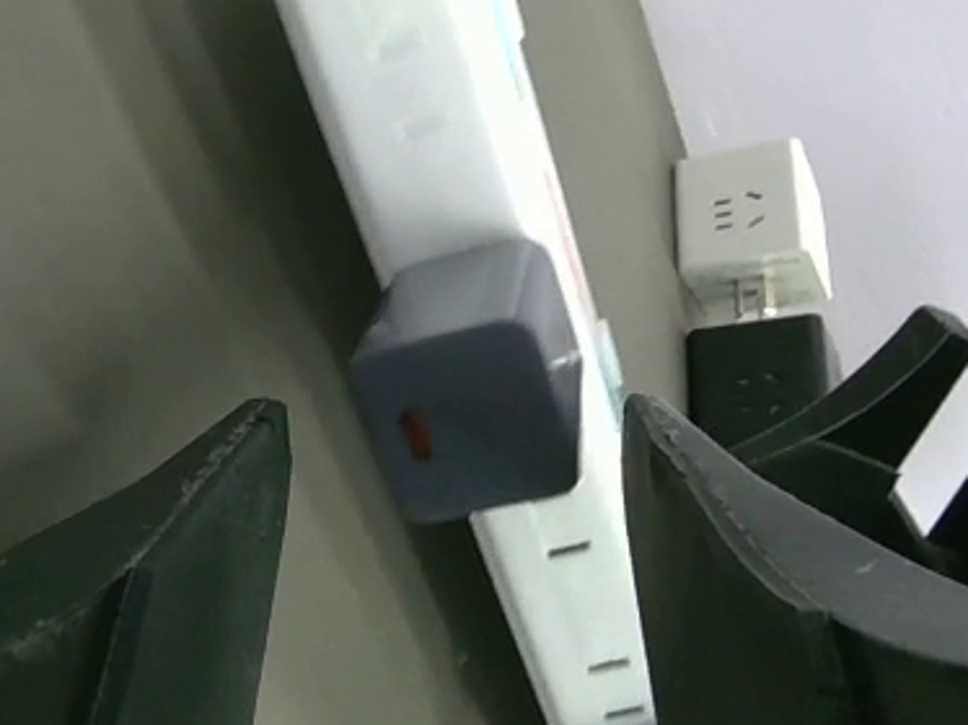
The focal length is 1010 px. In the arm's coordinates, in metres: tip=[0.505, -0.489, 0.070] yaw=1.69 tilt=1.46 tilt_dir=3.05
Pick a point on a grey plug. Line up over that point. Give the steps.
Grey plug: pixel (472, 379)
Spot straight below the gripper: (451, 419)
Gap right in the image ≈ -0.009 m (measured in the arm's xy plane; from this camera angle, the point appears right of the landing spot)
Gap up in the image ≈ 0.001 m
Image right, in the arm's axes = (cos(yaw), sin(yaw)) = (cos(1.69), sin(1.69)) = (-0.119, 0.993)
Image up, in the arm's axes = (-sin(yaw), cos(yaw)) = (-0.993, -0.119)
Move = gap right * image right + gap up * image up = -0.009 * (-0.119, 0.993) + 0.001 * (-0.993, -0.119) = (0.000, -0.009) m
New position = tip + move = (0.505, -0.489) + (0.000, -0.009) = (0.505, -0.498) m
Distance to move = sqrt(0.000^2 + (-0.009)^2) = 0.009 m
Lined up before the move (within 0.02 m)? 0.009 < 0.02, so yes
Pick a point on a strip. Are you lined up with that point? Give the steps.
Strip: pixel (394, 55)
Spot straight below the gripper: (451, 419)
Gap right in the image ≈ -0.021 m
Gap up in the image ≈ 0.052 m
Image right, in the arm's axes = (cos(yaw), sin(yaw)) = (cos(1.69), sin(1.69)) = (-0.119, 0.993)
Image up, in the arm's axes = (-sin(yaw), cos(yaw)) = (-0.993, -0.119)
Move = gap right * image right + gap up * image up = -0.021 * (-0.119, 0.993) + 0.052 * (-0.993, -0.119) = (-0.049, -0.027) m
New position = tip + move = (0.505, -0.489) + (-0.049, -0.027) = (0.456, -0.516) m
Distance to move = sqrt((-0.049)^2 + (-0.027)^2) = 0.056 m
Lined up (within 0.02 m)? 0.056 >= 0.02, so no
